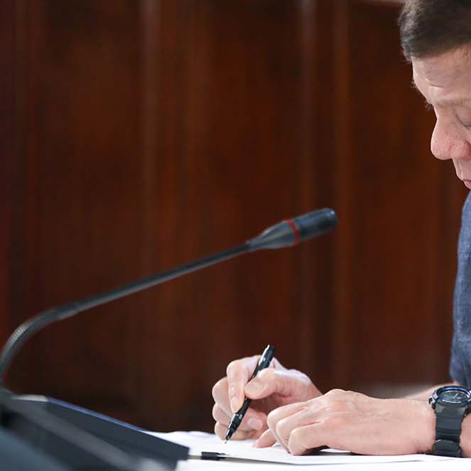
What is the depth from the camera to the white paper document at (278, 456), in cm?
508.7
